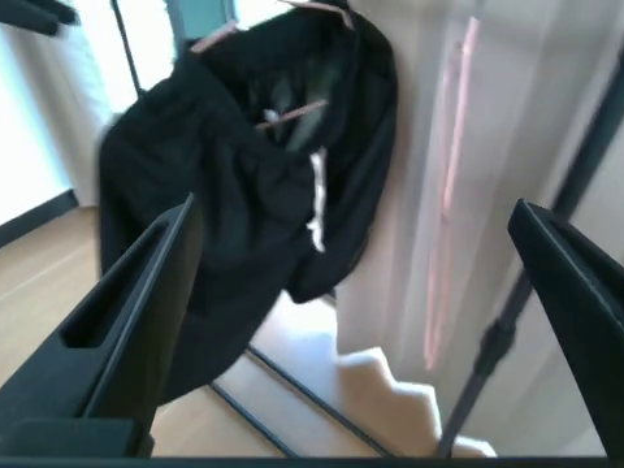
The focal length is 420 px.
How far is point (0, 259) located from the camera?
1713 mm

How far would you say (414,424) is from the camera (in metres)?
1.211

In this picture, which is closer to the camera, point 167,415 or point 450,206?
point 450,206

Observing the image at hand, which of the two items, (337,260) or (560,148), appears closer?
(560,148)

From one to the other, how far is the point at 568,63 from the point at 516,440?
910 millimetres

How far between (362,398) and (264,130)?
3.345 ft

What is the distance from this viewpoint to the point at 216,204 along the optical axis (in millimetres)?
519

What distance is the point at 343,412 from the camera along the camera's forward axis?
1.244m

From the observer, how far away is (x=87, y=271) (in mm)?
1668

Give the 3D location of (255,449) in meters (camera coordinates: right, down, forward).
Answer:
(-0.157, 0.605, 1.176)

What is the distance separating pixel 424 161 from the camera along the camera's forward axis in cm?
70.0

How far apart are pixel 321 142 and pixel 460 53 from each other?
0.243 meters

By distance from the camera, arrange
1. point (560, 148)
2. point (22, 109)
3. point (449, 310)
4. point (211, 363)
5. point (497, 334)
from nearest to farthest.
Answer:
point (497, 334)
point (560, 148)
point (211, 363)
point (449, 310)
point (22, 109)

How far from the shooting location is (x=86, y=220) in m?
1.893

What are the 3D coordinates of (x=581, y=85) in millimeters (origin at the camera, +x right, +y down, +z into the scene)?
(331, -182, 495)

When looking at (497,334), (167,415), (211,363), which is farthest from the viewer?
(167,415)

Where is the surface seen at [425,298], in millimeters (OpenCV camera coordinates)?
(257, 144, 932)

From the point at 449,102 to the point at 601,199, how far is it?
0.253 m

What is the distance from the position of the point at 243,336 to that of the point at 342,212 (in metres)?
0.266

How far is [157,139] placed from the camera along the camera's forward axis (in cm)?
45.0

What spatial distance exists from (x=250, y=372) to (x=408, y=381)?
504 millimetres

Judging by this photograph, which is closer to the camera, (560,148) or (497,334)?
(497,334)

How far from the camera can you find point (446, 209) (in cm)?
75.9
